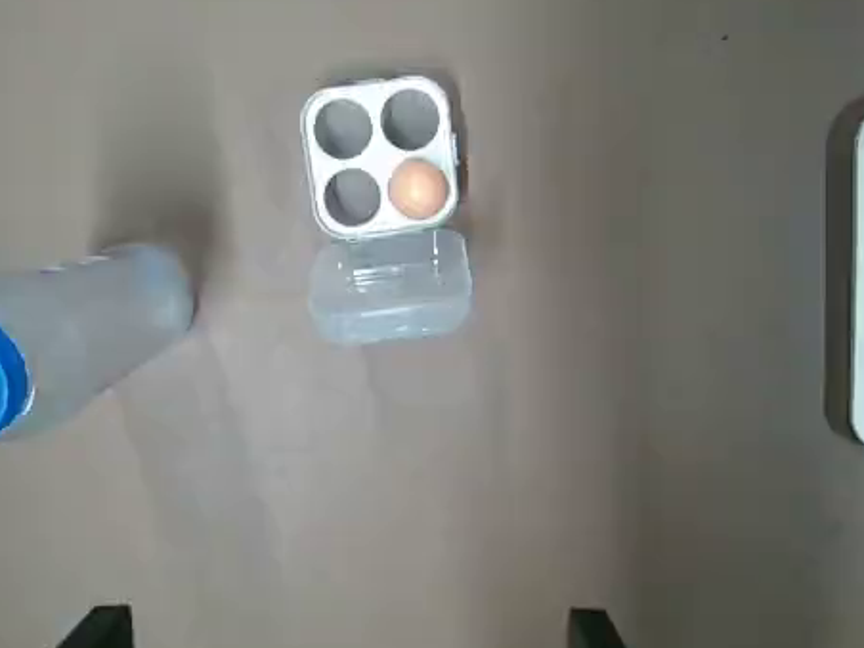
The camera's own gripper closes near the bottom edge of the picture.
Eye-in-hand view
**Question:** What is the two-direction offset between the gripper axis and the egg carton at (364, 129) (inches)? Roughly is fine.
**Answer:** 1 inch to the left; 7 inches up

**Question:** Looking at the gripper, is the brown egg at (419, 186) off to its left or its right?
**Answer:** right

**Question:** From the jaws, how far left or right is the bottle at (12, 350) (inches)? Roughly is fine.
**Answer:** 7 inches to the left

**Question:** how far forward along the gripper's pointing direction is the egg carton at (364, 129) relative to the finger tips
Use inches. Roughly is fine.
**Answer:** 15 inches

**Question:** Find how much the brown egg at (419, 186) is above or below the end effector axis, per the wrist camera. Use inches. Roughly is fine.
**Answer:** 5 inches up

